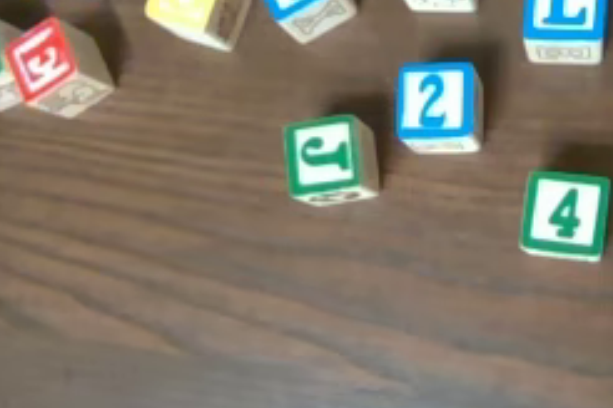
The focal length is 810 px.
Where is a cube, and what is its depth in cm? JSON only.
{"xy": [332, 162], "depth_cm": 32.2}
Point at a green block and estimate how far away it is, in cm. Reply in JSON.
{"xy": [564, 197], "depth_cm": 30.2}
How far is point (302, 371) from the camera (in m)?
0.350
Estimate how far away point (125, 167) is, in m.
0.376
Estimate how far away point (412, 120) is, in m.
0.317
